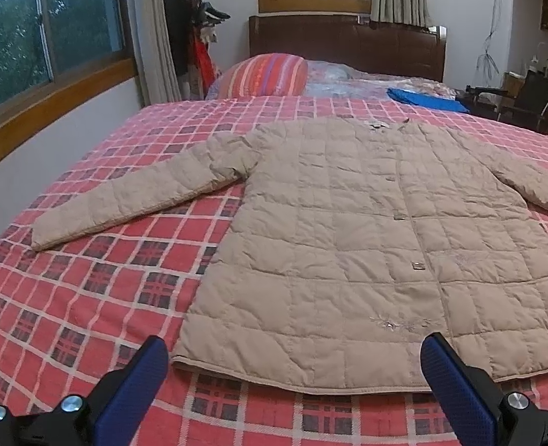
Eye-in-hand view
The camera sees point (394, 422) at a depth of 0.195 metres.
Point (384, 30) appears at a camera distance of 2.313 metres.
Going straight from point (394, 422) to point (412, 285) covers 0.137 metres.
